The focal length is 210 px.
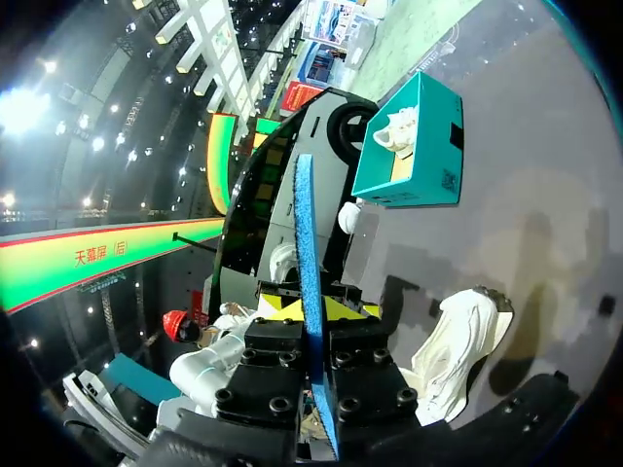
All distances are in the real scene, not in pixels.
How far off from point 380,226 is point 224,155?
21.949 ft

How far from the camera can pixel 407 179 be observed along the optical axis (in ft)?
1.16

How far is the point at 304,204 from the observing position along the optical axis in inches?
3.48

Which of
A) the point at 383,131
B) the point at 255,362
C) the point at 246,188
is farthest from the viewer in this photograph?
the point at 246,188

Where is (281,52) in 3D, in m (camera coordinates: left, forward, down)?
(1.384, 6.098, -6.951)

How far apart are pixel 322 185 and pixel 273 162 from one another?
2.358 ft

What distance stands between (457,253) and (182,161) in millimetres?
7486

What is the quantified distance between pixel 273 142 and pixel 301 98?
16.438 feet

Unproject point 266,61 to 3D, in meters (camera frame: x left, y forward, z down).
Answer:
(1.989, 6.180, -6.482)

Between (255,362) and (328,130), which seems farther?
(328,130)

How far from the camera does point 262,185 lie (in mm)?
2599

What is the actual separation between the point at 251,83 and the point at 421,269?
8393 millimetres

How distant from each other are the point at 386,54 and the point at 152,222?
25.457 feet

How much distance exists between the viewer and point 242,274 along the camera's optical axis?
261.5 cm

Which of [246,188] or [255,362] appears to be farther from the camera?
[246,188]

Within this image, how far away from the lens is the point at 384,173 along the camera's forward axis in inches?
28.31

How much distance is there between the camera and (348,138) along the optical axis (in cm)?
268.0

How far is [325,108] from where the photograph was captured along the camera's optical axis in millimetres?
2608

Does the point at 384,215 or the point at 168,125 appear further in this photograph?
the point at 168,125

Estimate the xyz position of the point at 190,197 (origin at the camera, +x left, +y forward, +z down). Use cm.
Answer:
(436.8, 618.4, -94.2)

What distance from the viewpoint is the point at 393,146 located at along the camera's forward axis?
579mm

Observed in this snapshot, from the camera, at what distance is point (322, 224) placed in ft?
8.85

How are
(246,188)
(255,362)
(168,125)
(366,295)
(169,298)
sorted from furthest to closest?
(169,298) > (168,125) > (246,188) > (366,295) > (255,362)
